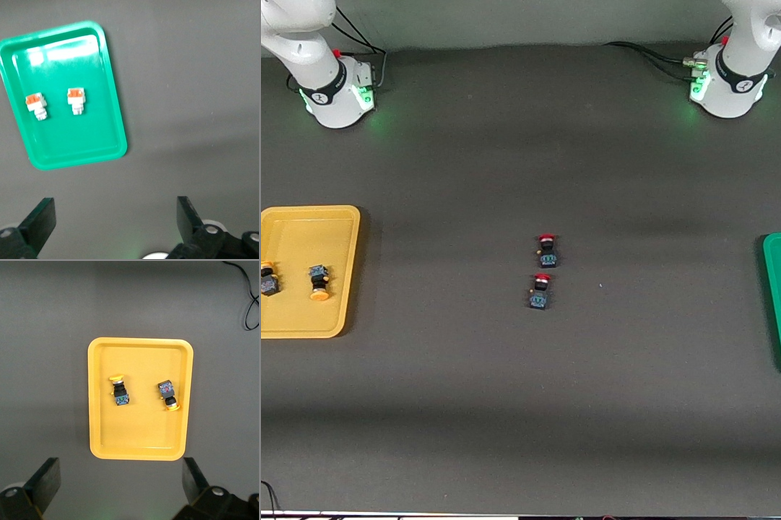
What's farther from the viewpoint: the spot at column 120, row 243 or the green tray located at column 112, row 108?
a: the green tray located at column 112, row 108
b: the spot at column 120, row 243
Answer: b
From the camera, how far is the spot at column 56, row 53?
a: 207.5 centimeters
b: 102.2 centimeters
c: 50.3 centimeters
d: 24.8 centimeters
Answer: c
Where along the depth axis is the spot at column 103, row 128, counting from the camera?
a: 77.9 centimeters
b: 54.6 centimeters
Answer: b
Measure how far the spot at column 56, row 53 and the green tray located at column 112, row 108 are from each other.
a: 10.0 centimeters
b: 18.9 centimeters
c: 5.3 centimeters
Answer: b
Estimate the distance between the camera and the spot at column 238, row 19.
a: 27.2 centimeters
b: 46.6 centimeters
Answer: b
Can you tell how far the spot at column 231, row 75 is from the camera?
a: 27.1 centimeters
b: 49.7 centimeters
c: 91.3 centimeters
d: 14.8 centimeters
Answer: b
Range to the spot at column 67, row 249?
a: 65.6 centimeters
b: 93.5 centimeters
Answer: a
